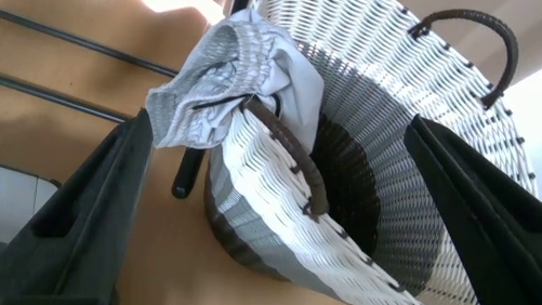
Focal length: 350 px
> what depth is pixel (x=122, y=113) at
approx. 74.5 centimeters
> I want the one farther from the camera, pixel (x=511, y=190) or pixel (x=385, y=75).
pixel (x=385, y=75)
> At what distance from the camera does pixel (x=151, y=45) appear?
approx. 79.4 centimeters
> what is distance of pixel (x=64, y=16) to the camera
approx. 74.2 centimeters
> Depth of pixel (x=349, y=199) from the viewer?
approx. 71.3 centimeters
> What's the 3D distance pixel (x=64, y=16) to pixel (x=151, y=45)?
approx. 19.4 centimeters
